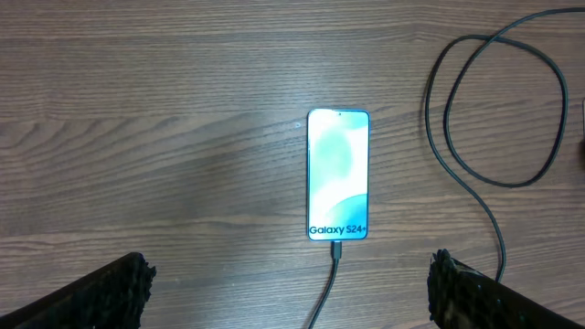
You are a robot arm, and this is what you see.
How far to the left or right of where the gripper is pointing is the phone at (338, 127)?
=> right: 5.4 cm
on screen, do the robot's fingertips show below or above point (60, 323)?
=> above
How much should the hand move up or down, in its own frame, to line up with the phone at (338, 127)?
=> down: 4.4 cm
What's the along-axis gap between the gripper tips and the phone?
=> 26.8 cm
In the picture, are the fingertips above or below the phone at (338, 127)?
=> below
